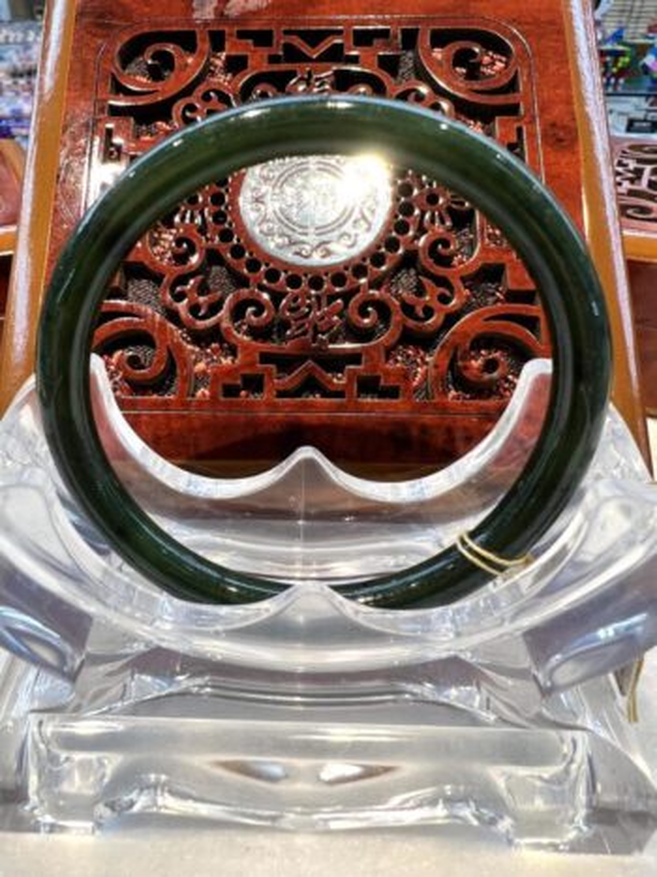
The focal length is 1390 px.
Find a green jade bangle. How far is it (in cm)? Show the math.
Pixel: (331, 136)
Opposite edges: (44, 338), (607, 322)
Size in pixels = √((607 - 44)² + (338 - 322)²) = 563 px
Actual size ≈ 7.3 cm
Depth = focal length · actual size / size in pixels = 1390 · 7.3 / 563 = 18.0 cm
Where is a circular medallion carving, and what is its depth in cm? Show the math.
Pixel: (316, 207)
Opposite edges: (241, 213), (391, 200)
Size in pixels = √((391 - 241)² + (213 - 200)²) = 151 px
Actual size ≈ 2.7 cm
Depth = focal length · actual size / size in pixels = 1390 · 2.7 / 151 = 24.9 cm
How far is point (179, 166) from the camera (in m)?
0.18
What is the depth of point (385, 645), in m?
0.18
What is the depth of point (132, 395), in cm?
23.9
